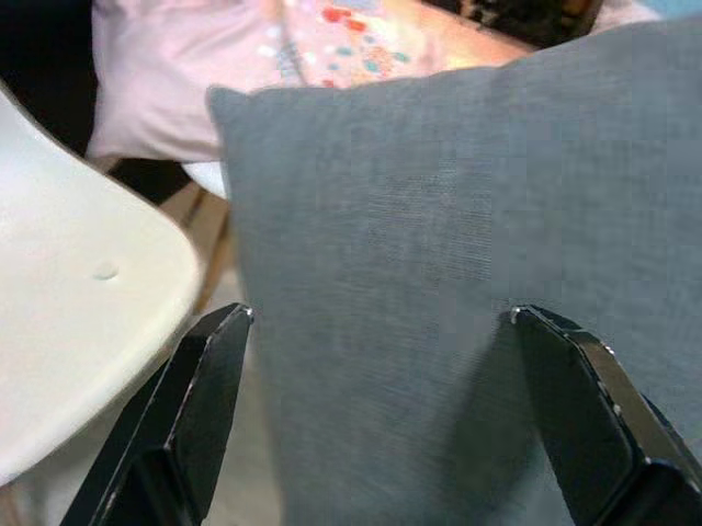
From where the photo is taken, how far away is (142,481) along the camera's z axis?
6.7 centimetres

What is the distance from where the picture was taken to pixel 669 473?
6.4cm

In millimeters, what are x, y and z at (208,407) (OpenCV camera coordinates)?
(-27, 27, 84)

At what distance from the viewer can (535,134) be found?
0.389 ft

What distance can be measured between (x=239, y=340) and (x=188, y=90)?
0.617 m

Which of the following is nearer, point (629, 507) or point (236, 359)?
point (629, 507)

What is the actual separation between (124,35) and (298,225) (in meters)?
0.646

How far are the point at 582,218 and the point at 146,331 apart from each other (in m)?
0.425

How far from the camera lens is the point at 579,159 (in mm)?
113

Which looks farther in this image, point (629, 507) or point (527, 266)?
point (527, 266)

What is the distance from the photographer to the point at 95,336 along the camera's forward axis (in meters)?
0.429

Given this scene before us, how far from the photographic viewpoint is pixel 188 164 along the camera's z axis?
67.1 cm

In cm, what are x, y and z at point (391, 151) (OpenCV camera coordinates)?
(1.1, -3.5, 14.2)

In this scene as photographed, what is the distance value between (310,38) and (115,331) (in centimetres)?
54.3

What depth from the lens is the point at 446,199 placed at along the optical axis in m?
0.123

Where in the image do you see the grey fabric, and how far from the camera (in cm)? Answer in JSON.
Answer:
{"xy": [440, 197], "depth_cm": 12.4}

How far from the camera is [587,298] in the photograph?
10.9 centimetres

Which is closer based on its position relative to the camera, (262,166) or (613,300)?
(613,300)
